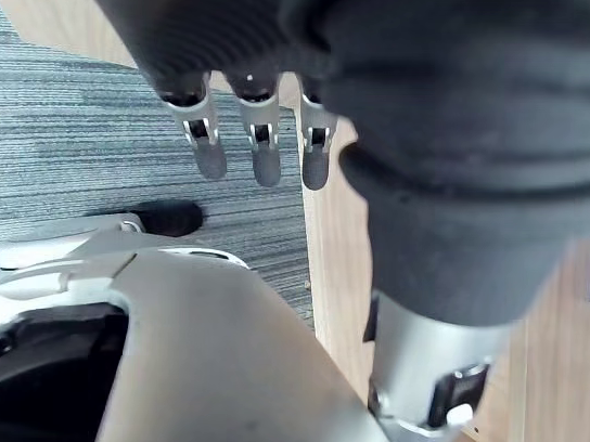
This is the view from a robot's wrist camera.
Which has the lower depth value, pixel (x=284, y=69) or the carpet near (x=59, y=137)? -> pixel (x=284, y=69)
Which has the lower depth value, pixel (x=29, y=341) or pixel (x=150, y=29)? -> pixel (x=150, y=29)
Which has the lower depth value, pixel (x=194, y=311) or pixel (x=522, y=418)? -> pixel (x=194, y=311)
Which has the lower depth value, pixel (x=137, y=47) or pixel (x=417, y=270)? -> pixel (x=417, y=270)
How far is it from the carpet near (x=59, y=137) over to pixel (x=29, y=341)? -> roughly 53.7 cm
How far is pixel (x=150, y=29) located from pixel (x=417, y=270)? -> roughly 8.0 cm
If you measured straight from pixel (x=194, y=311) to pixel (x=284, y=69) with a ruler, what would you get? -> roughly 6.7 cm
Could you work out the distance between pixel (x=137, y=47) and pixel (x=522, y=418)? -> roughly 41.8 cm
